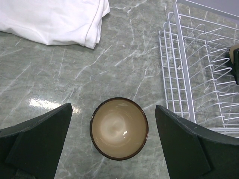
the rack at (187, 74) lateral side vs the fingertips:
right
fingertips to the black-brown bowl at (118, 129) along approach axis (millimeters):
58
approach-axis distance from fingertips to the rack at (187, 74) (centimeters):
12
